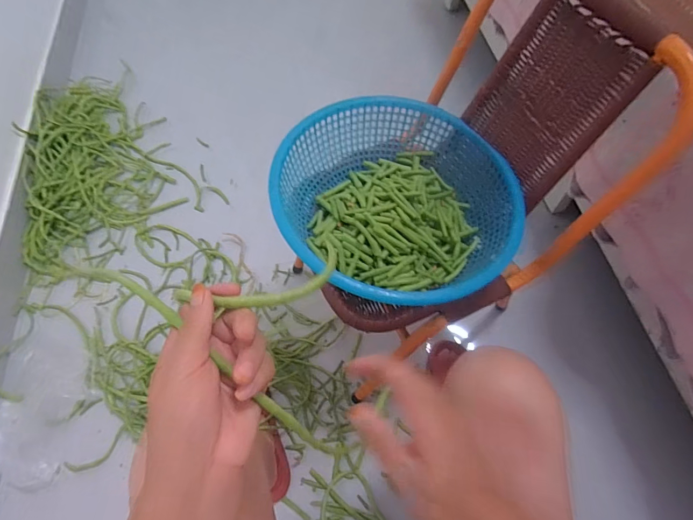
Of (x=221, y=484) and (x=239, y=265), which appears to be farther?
(x=239, y=265)

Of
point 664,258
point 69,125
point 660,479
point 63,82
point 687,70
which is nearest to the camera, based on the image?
point 687,70

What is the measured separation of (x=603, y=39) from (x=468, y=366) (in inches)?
15.88

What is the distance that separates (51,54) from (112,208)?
62.9 cm

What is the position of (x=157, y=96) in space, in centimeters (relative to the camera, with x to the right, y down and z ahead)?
(-59.3, -51.3, 122.6)

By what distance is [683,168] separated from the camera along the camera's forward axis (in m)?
0.57

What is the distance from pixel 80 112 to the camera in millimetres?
1132

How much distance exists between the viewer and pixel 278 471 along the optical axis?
28.55 inches

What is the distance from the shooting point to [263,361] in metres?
0.26

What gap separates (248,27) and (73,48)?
1027mm

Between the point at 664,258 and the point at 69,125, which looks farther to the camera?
the point at 69,125

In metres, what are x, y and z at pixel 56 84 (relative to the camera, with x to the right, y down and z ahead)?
(-0.882, -0.534, 1.185)

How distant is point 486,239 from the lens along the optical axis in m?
0.58

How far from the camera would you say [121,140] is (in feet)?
3.66

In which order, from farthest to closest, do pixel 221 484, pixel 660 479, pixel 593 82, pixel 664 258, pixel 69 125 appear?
pixel 69 125 > pixel 660 479 > pixel 664 258 > pixel 593 82 > pixel 221 484

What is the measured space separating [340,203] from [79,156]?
86.9cm

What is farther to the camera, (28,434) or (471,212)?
(28,434)

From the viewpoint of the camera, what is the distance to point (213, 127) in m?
1.15

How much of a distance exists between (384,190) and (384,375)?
360 mm

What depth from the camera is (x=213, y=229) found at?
1008 millimetres

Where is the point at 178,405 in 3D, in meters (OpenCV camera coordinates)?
(-0.096, 0.083, 0.223)

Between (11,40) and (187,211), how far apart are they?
0.72 m

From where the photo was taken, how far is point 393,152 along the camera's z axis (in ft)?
2.17
